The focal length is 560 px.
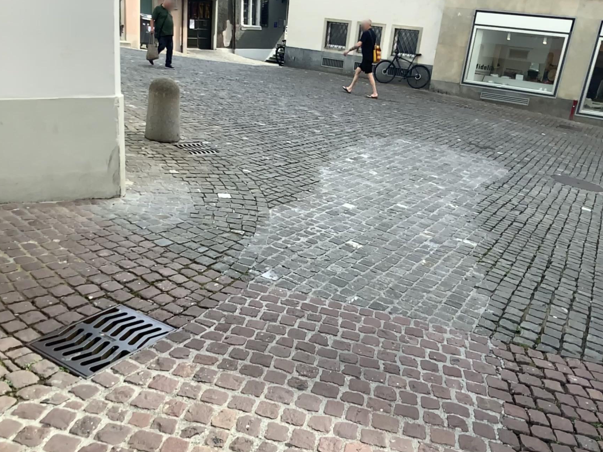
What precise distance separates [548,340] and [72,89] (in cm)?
344

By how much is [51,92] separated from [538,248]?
162 inches

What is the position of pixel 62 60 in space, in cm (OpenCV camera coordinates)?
(-160, -111, 373)

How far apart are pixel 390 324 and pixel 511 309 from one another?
101 centimetres

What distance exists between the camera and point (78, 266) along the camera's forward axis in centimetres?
312

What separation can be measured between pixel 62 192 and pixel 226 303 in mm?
1777

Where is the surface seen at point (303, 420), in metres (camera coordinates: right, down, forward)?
(0.01, 0.75, 2.15)

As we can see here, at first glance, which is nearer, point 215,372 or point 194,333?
point 215,372

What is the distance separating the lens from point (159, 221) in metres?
3.99

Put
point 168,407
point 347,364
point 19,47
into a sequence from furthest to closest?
point 19,47 → point 347,364 → point 168,407

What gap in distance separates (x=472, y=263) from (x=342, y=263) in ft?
3.63

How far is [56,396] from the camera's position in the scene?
6.80 ft

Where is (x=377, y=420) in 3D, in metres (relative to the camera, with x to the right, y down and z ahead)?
(0.30, 0.78, 2.24)

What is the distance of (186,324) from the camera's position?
2.72 metres

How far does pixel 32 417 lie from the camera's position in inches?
76.4

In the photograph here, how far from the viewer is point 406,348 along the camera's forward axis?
2.84 meters

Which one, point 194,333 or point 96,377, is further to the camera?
point 194,333

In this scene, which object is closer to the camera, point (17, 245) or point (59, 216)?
point (17, 245)

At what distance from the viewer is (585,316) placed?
371 centimetres

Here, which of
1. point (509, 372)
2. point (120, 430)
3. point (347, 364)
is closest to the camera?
point (120, 430)

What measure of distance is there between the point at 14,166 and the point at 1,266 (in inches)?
41.4

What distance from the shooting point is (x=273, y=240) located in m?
4.03

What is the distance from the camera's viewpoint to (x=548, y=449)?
226 cm
